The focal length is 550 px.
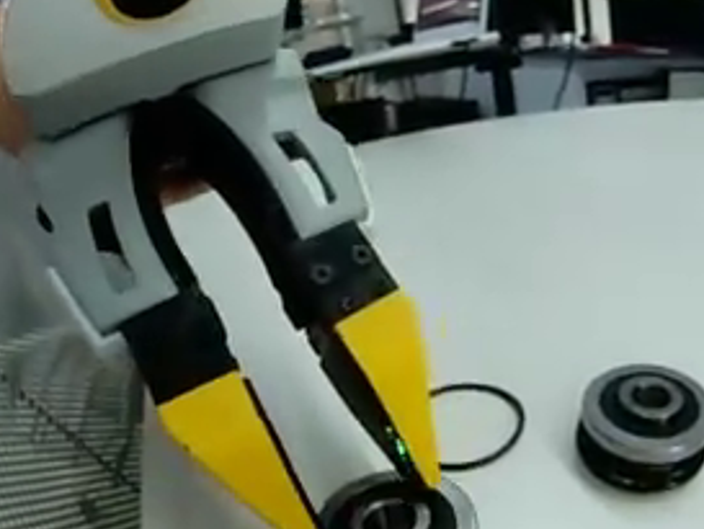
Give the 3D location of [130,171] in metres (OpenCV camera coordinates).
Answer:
(-0.057, -0.025, 0.131)

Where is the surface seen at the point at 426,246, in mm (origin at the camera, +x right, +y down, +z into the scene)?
(44, -11, 323)

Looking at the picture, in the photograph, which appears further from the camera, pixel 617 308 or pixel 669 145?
pixel 669 145

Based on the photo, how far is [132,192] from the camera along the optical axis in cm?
12.9

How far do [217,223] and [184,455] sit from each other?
296 mm

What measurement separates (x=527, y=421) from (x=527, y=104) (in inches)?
74.49

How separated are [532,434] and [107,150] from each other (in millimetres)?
153

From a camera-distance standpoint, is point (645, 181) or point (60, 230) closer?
point (60, 230)

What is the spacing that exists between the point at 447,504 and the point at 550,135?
53.4 cm

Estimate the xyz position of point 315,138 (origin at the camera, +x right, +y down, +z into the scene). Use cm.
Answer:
(-1.0, -3.5, 14.8)

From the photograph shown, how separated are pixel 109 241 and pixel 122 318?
0.074 ft

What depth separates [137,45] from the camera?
0.373 ft

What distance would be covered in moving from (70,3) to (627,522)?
0.189m

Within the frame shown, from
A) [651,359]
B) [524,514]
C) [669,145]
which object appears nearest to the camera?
[524,514]

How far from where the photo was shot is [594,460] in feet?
0.456

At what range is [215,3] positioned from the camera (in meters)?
0.119

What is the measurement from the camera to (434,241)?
33.1 centimetres

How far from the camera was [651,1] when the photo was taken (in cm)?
229.9

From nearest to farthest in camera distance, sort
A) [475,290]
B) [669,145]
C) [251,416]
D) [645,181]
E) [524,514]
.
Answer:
[251,416]
[524,514]
[475,290]
[645,181]
[669,145]

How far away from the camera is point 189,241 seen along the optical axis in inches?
16.73

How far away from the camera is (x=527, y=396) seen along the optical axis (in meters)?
0.182

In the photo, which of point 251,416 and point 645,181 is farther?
point 645,181

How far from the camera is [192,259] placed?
0.381 metres
